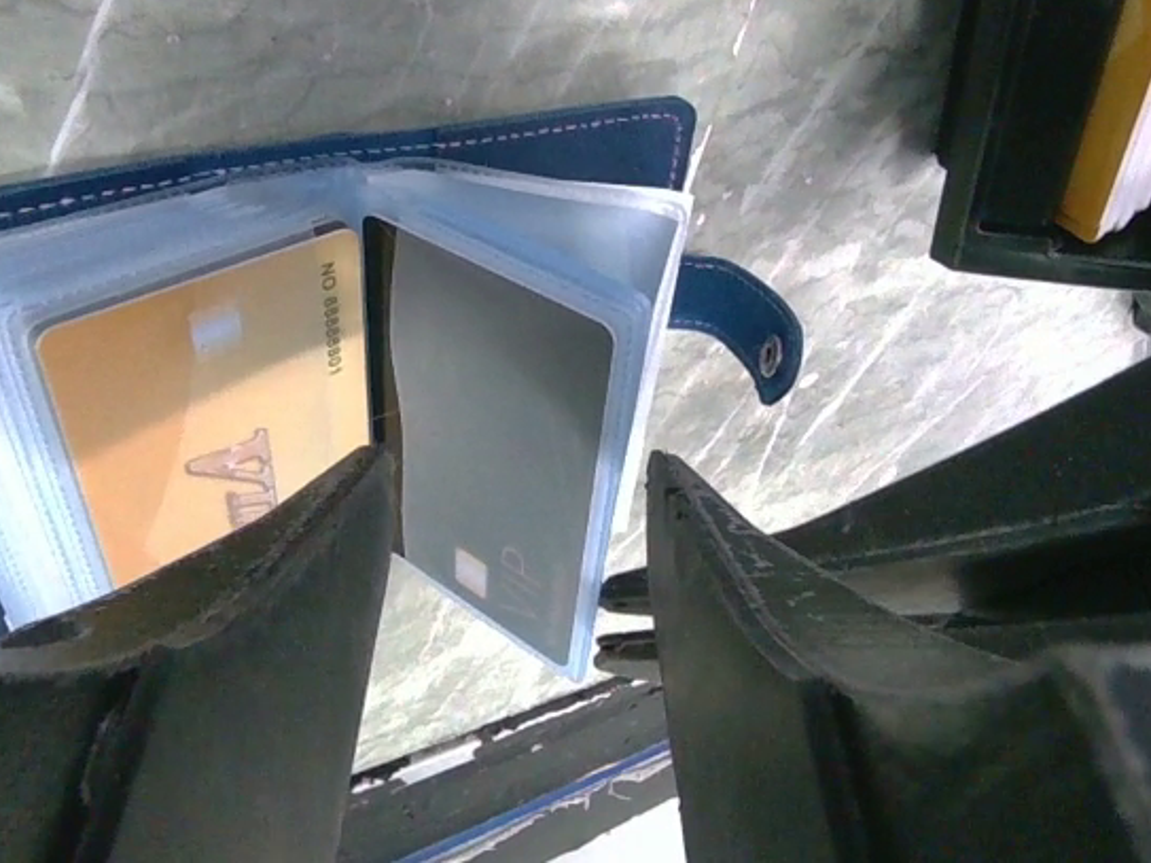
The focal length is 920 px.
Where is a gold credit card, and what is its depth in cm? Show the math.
Pixel: (204, 376)
Edge pixels: (72, 459), (366, 361)
Size in the image = √((366 - 72)² + (459 - 361)²) = 310 px
Actual size ≈ 5.3 cm
Distance from the camera = focal length · actual size / size in the image = 920 · 5.3 / 310 = 15.7 cm
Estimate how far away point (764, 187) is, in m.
0.23
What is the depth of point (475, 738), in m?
0.32
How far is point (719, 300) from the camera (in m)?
0.22
